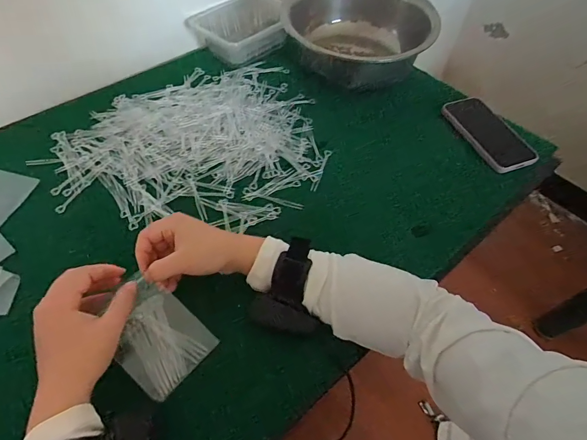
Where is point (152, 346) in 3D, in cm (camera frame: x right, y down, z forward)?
(-14.4, 12.9, 37.6)

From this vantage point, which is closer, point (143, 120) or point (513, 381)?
point (513, 381)

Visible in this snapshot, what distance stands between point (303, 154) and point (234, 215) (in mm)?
147

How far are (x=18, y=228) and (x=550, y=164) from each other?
2.615ft

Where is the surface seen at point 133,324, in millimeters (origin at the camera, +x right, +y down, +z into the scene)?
(-164, 108, 377)

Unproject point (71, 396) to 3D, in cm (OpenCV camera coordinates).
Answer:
(-18.4, 14.7, 30.5)

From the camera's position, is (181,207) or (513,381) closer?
(513,381)

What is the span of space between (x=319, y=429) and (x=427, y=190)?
430 mm

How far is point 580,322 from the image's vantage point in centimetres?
113.2

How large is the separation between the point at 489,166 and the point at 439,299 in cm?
29.7

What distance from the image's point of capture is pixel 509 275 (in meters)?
1.25

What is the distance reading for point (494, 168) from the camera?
1.805 ft

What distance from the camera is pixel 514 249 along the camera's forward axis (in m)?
1.15

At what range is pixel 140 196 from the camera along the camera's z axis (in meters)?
0.50

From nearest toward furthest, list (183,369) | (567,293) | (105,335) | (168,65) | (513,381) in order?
(513,381) < (105,335) < (183,369) < (168,65) < (567,293)

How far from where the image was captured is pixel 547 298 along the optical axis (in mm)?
1158

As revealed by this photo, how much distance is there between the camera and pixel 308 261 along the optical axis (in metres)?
0.38

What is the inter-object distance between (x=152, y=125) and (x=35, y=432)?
416 mm

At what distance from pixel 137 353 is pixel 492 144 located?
0.62m

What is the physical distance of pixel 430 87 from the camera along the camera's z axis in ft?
2.08

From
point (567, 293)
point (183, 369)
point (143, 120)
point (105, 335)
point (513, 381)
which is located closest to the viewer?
point (513, 381)

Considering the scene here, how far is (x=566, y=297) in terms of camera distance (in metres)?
1.08

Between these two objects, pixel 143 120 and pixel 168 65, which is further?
pixel 168 65
